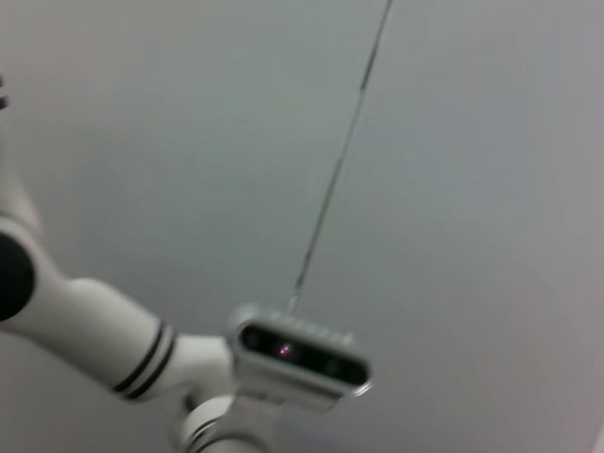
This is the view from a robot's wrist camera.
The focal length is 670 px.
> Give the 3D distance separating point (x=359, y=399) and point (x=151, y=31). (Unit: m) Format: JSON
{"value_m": 0.475}
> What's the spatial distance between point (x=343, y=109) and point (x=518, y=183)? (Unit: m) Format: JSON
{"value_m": 0.220}
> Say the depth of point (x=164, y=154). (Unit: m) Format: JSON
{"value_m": 0.723}
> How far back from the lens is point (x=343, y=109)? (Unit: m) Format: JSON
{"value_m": 0.729}
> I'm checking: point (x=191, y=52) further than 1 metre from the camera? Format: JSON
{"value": false}
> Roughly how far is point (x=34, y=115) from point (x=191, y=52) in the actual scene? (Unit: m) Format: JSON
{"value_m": 0.176}
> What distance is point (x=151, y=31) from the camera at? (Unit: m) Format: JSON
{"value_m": 0.701}
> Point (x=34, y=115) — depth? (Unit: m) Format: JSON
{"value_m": 0.706}
